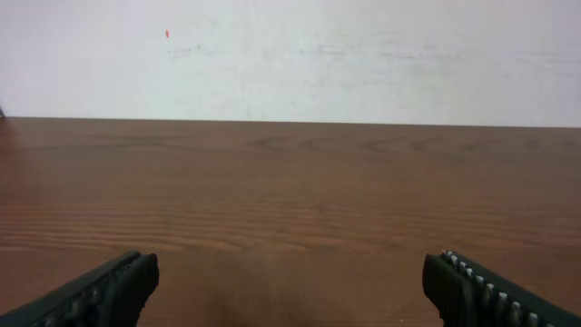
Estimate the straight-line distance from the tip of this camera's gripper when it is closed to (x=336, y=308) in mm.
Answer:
199

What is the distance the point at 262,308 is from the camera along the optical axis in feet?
0.859

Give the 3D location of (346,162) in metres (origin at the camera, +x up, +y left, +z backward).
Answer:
(0.003, -0.088, -0.488)

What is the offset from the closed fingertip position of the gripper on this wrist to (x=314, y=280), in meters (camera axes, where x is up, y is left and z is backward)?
(-0.081, -0.022, -0.194)

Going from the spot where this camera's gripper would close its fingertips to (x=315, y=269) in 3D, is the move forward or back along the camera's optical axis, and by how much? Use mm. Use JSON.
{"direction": "forward", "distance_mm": 205}

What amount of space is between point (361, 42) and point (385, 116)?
0.538ft

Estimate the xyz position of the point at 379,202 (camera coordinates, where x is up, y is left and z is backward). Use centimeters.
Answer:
(-5.2, -11.7, -40.0)

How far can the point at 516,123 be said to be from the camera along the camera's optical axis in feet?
2.125

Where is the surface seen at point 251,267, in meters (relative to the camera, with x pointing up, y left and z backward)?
(-0.105, 0.041, -0.299)

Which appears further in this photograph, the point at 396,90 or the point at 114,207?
the point at 396,90

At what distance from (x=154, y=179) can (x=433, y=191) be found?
404 mm

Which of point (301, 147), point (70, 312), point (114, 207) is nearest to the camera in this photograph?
point (70, 312)

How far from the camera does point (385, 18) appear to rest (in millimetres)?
529

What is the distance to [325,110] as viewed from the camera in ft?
2.015

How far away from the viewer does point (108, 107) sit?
23.34 inches

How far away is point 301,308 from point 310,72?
0.436 meters

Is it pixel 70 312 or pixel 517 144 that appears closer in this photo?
pixel 70 312

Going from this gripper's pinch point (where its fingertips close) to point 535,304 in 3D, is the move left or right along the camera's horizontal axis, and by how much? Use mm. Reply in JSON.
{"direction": "right", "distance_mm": 55}

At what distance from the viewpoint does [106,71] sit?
0.557 meters

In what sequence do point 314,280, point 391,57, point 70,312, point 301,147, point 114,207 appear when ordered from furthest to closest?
point 391,57 > point 301,147 > point 114,207 > point 314,280 > point 70,312

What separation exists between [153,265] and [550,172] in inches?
24.40

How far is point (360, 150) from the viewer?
1.722ft

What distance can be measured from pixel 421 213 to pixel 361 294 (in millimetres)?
160

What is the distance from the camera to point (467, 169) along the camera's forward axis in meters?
0.484

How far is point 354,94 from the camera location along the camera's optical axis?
23.55 inches

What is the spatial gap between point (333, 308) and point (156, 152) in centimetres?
38.0
